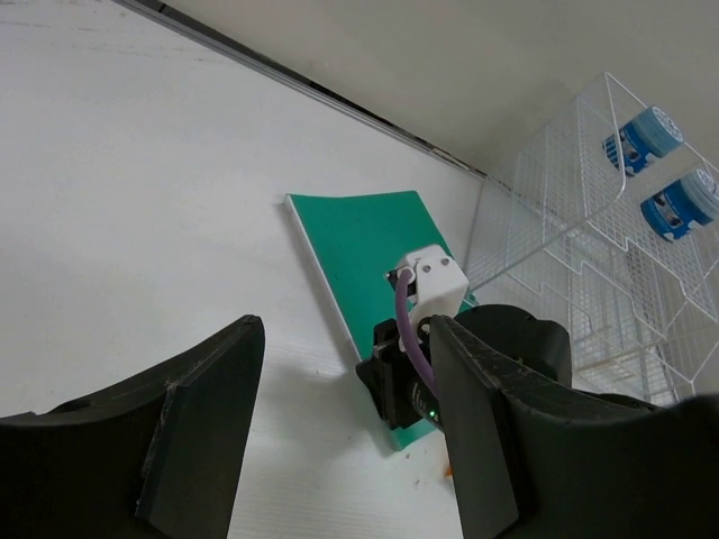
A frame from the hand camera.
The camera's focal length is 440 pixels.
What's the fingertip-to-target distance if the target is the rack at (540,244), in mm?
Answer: ~429 mm
